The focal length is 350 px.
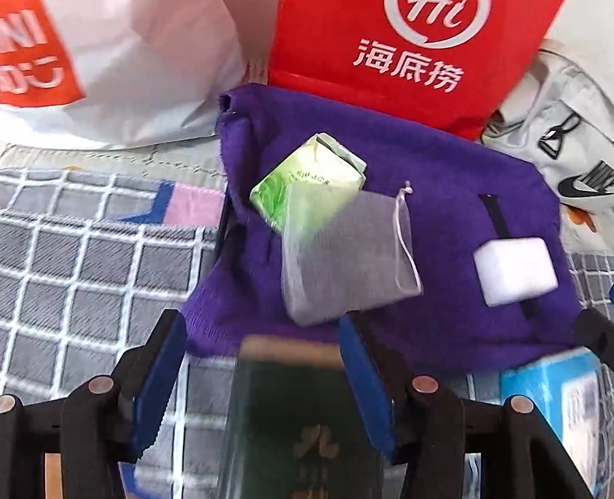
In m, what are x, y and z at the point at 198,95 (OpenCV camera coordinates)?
(-0.078, -0.113, 0.228)

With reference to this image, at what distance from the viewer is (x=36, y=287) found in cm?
18.6

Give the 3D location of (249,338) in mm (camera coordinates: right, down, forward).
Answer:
(-27, 43, 162)

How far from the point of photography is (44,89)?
151 mm

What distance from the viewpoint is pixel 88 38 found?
0.129 m

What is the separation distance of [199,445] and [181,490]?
33 mm

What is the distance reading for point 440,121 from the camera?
0.998ft

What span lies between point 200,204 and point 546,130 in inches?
14.47

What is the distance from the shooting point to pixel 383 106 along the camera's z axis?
292 millimetres

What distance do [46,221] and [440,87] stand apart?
344 millimetres

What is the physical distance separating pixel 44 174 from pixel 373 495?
12.48 inches

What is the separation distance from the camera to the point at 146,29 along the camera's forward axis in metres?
0.142

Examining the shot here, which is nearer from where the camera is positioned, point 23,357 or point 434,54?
point 23,357

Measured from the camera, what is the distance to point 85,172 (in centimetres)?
23.0

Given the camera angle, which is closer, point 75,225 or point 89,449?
point 89,449

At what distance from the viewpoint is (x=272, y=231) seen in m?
0.242

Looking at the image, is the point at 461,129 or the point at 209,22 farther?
the point at 461,129
